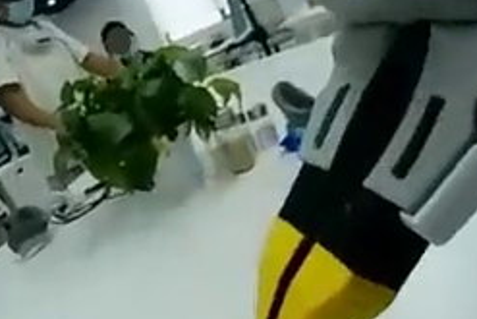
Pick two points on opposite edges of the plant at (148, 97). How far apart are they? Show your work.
True size ≈ 32.3 cm
Endpoints: (79, 163), (198, 52)
Size in pixels = sqrt((198 - 79)^2 + (163 - 52)^2) = 163 px
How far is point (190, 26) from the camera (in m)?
5.403
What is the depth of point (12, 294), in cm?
78.0
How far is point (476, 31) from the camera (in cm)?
9.3
